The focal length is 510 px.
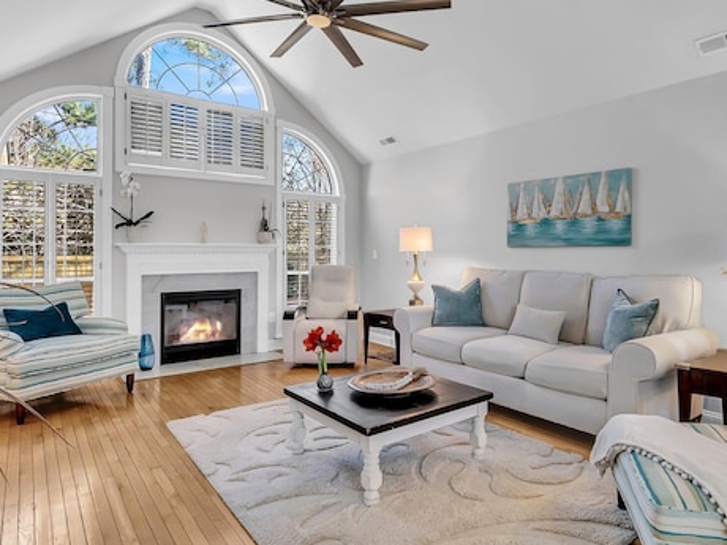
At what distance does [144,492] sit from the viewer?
263cm

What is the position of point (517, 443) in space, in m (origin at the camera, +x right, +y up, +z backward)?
(0.95, -1.05, -3.02)

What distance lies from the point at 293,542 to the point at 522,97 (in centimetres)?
386

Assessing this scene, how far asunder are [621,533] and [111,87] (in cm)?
558

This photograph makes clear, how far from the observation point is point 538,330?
3.77 m

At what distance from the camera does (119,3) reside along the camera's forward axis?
432 centimetres

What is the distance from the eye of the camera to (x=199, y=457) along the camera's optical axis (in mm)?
3004

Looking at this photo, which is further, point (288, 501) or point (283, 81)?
point (283, 81)

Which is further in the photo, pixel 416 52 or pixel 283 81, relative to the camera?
pixel 283 81

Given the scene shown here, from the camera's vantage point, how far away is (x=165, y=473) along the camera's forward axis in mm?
2836

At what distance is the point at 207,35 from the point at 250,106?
2.70 ft

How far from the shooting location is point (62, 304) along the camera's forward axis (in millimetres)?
4339

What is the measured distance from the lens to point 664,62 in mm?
3374

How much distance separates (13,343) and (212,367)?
1.86m

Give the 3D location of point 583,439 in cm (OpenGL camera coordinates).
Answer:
(141, -107, -310)

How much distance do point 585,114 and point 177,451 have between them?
3906mm

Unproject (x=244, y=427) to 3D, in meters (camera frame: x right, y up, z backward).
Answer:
(-0.79, -1.04, -3.46)

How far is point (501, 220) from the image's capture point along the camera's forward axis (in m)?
4.84

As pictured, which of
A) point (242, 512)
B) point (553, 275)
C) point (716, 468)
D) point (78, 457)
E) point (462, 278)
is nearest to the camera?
point (716, 468)

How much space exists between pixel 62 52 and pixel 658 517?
18.5ft

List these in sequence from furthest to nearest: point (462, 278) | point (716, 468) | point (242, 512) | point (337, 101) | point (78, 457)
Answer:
point (337, 101) > point (462, 278) > point (78, 457) > point (242, 512) > point (716, 468)

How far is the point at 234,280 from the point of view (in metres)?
5.89

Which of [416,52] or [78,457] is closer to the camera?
[78,457]
